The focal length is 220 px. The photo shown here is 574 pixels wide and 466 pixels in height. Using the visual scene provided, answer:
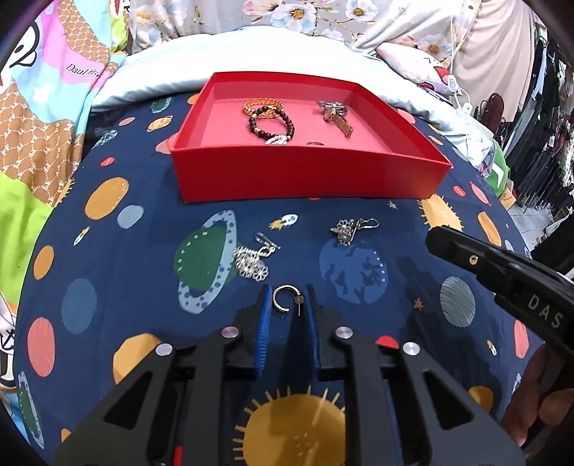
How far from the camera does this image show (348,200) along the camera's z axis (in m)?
0.18

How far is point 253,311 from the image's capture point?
0.317ft

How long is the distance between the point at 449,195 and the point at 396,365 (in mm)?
251

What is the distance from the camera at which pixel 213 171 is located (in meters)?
0.14

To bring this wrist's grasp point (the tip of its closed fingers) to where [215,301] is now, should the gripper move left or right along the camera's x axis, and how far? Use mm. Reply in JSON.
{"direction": "left", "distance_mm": 42}

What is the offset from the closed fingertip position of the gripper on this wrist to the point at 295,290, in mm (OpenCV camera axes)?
(6, 0, 1)

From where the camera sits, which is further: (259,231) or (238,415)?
(259,231)

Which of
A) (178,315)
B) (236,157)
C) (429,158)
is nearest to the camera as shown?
(178,315)

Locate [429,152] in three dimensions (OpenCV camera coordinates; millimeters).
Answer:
(154, -87, 190)

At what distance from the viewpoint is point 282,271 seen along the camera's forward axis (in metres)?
0.14

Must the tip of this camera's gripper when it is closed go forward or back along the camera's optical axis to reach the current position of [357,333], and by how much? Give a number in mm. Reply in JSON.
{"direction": "back", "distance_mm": 55}

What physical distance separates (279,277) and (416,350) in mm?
92

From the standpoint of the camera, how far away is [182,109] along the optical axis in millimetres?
269

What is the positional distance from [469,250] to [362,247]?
0.265 ft

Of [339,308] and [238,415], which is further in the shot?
[339,308]

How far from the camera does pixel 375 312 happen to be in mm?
129

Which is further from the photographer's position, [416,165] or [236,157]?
[416,165]

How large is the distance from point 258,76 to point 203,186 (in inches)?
9.57

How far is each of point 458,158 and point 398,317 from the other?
1.233 ft

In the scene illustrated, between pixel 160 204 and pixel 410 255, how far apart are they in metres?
0.21

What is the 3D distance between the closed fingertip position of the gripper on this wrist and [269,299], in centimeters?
1.8

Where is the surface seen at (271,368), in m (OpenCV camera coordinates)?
(-0.008, 0.073, 0.103)

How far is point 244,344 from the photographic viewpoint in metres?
0.07

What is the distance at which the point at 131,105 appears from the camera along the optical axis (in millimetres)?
275

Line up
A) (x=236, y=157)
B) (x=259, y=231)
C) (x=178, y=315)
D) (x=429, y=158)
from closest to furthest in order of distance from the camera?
(x=178, y=315) < (x=236, y=157) < (x=259, y=231) < (x=429, y=158)

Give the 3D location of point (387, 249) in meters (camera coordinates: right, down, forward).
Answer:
(0.079, 0.013, 0.160)

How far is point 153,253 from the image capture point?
13.2 cm
